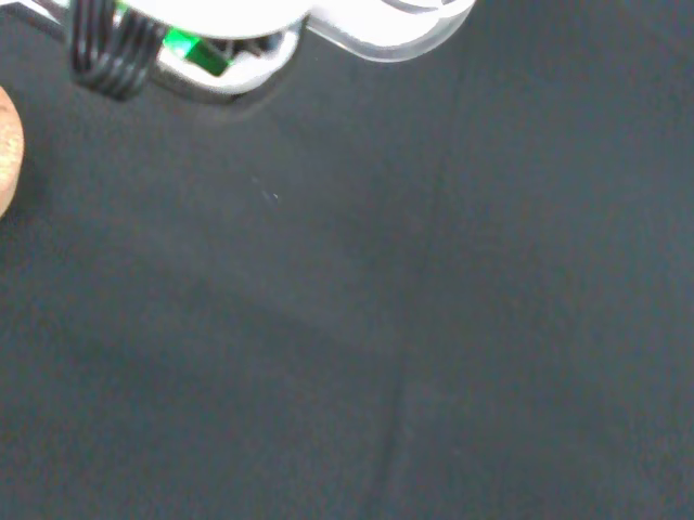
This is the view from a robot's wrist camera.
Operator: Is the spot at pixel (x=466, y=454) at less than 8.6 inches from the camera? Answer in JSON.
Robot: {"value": false}
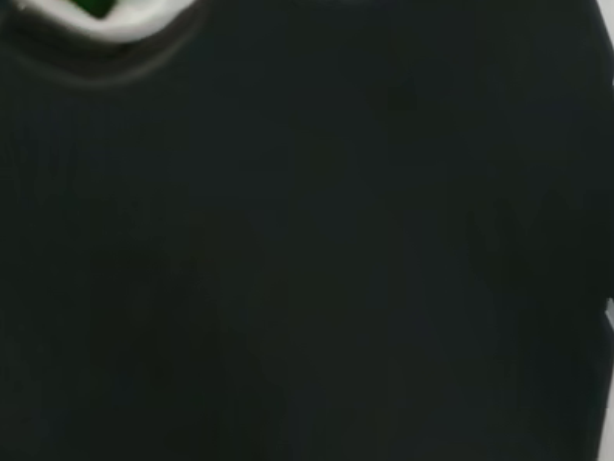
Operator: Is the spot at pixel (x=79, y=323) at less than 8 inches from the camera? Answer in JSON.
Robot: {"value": false}
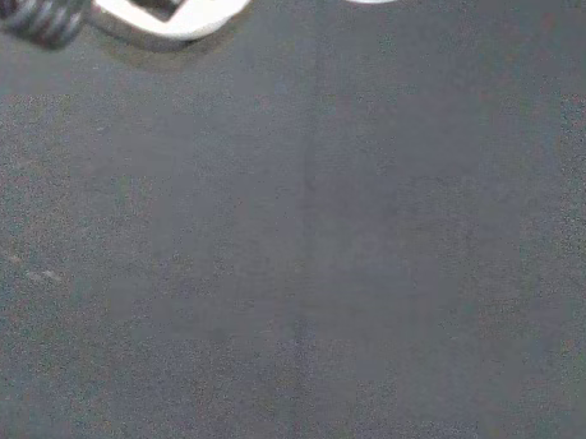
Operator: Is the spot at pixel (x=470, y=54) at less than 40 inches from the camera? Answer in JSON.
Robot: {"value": true}
